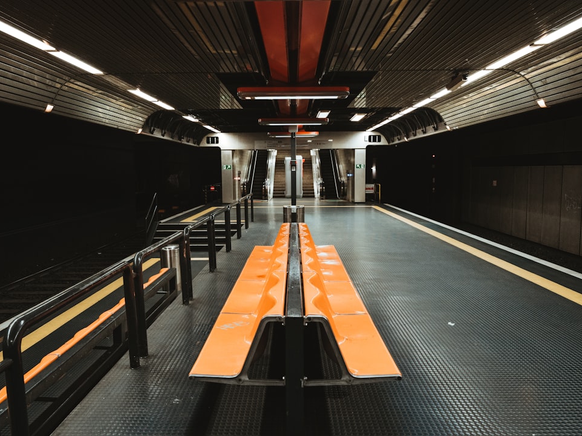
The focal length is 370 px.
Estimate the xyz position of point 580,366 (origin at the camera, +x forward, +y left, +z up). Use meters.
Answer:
(2.29, -1.78, -0.91)

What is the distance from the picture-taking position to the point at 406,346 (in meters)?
2.58

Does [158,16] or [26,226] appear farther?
[26,226]

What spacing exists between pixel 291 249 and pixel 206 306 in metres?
1.06

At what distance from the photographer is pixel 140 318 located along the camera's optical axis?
7.72ft

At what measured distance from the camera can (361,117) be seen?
10.5m

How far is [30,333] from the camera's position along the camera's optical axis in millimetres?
3746

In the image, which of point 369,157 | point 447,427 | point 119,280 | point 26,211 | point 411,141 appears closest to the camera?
point 447,427

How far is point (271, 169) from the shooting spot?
19364 mm

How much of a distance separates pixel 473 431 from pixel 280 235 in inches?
122

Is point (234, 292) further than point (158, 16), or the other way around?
point (158, 16)

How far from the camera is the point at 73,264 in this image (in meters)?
7.84

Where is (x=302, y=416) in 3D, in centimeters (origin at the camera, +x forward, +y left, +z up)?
(170, -5, -91)

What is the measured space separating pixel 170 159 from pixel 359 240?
10.7m

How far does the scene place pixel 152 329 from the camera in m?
2.83

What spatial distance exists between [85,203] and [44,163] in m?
1.65

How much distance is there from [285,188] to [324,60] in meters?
15.1

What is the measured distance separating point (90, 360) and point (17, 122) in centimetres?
539

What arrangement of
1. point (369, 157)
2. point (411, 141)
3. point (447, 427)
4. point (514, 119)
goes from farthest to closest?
point (369, 157) > point (411, 141) > point (514, 119) > point (447, 427)

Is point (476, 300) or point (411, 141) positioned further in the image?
point (411, 141)

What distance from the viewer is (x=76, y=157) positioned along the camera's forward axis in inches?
325

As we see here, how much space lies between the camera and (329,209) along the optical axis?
1198 cm

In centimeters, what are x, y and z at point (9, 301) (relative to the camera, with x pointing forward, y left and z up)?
(567, 427, -127)
